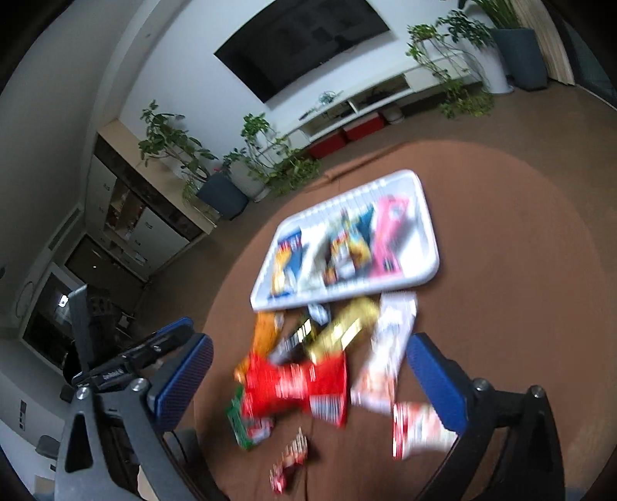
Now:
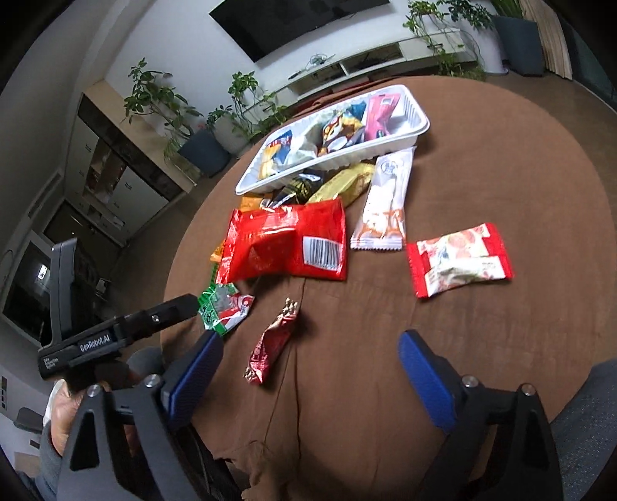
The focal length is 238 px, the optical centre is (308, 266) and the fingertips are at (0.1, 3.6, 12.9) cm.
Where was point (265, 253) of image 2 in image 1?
[279, 404]
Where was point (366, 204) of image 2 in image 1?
[368, 357]
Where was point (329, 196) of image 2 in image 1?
[335, 344]
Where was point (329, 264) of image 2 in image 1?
[331, 419]
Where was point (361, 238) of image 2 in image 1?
[360, 395]
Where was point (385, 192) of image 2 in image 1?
[383, 352]
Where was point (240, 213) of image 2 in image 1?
[256, 358]
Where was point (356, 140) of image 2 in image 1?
[364, 268]
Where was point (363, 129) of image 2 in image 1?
[370, 256]
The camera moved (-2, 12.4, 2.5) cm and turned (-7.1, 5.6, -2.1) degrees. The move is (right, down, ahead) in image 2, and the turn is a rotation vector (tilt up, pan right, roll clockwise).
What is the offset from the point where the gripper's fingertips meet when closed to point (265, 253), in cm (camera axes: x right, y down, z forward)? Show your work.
Same point in image 1: (279, 404)
Lens distortion: too large to triangulate
Depth by eye ≈ 19.7 cm
Right of the camera = (x - centre x) × depth / focal length = (265 - 308) × 19.7 / 238 = -3.6 cm
Down from the camera = (y - centre y) × depth / focal length = (253 - 266) × 19.7 / 238 = -1.1 cm
From the fingertips = (right, down, depth) - fingertips = (-3.6, -1.1, 19.7) - (0.1, 3.6, 12.9) = (-3.7, -4.7, 6.8) cm
If I closed now, would that point be between the fingertips? no
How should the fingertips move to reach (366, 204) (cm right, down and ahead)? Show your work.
Same point in image 1: (368, 357)
Lens distortion: too large to triangulate
Depth by eye ≈ 20.0 cm
Right of the camera ≈ 5.1 cm
Down from the camera ≈ -5.5 cm
From the fingertips = (right, down, depth) - fingertips = (5.1, -5.5, 20.0) - (0.1, 3.6, 12.9) = (5.0, -9.1, 7.1) cm
If I closed now, would that point be between the fingertips? no
